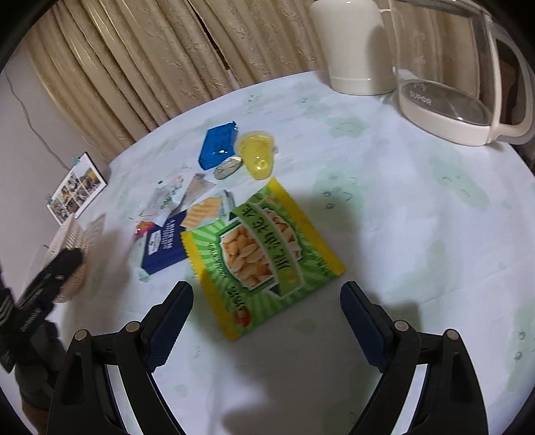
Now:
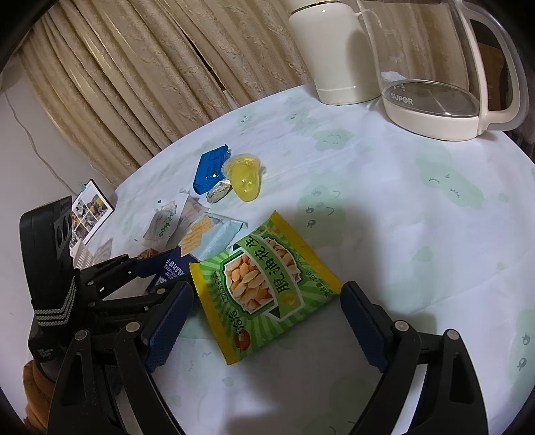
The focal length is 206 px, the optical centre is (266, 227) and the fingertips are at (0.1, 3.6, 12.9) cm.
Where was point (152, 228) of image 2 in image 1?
[152, 203]
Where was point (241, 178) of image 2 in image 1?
[254, 155]
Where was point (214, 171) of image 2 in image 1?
[222, 147]
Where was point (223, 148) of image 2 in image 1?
[231, 125]
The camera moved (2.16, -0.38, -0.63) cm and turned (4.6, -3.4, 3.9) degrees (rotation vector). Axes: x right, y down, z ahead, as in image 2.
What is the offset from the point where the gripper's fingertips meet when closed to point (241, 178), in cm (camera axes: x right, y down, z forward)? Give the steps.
Match in image 1: (254, 155)
Lens distortion: small
Corrected for the turn = (254, 155) rotated by (-4.6, 3.4, -3.9) degrees = (262, 174)
Parallax in x = 262 - 241 = 21 px
Pixels from centre = 262 - 266 = -4 px
Depth = (focal length × move right - pixels from centre × move ahead) / parallax = (206 × 2.16 - (-4) × (-0.63)) / 21 = (444.96 - 2.52) / 21 = 442.44 / 21 = 21.1 cm
Right of the camera = (x - centre x) × depth / focal length = (241 - 266) × 21.1 / 206 = -2.6 cm
Down from the camera = (y - centre y) × depth / focal length = (178 - 227) × 21.1 / 206 = -5.0 cm
Offset = (right, down, depth) - fingertips = (-2.6, -5.0, 21.1) - (0.1, 3.6, 12.9) = (-2.7, -8.6, 8.2) cm
If I closed now, would that point be between the fingertips? no
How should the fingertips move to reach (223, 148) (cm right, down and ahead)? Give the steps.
Match in image 1: (231, 125)
Lens distortion: too large to triangulate
Depth by eye ≈ 31.4 cm
Right of the camera ≈ -6.9 cm
Down from the camera ≈ -12.9 cm
Offset = (right, down, depth) - fingertips = (-6.9, -12.9, 31.4) - (0.1, 3.6, 12.9) = (-7.0, -16.5, 18.5) cm
If I closed now, would that point be between the fingertips? no
